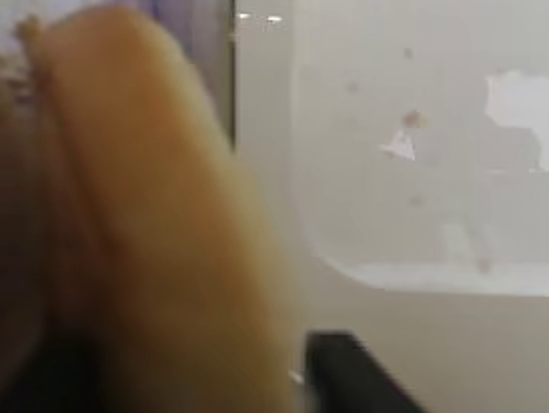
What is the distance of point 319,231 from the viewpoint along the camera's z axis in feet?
0.536

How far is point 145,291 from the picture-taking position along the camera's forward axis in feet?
0.341

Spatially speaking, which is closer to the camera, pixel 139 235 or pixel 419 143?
pixel 139 235

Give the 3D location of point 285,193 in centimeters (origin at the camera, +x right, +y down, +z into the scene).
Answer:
(0.2, -0.2, 16.0)

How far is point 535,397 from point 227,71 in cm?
7.2

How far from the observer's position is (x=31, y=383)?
0.101 m

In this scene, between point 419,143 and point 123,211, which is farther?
point 419,143

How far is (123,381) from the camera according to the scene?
0.348ft

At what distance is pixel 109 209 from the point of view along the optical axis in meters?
0.107

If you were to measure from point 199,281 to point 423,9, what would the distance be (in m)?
0.066

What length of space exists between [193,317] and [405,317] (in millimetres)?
71

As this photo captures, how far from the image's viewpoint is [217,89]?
0.154 metres

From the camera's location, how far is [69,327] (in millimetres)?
116

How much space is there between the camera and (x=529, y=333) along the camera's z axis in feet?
0.544

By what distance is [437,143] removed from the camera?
15.7 cm

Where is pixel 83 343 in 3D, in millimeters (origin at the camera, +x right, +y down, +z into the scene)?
(-22, 16, 112)

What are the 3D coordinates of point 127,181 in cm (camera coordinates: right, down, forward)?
(-1.6, -0.3, 10.7)

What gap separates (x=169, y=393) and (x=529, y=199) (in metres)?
0.081

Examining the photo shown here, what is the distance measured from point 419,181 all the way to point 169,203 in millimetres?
65
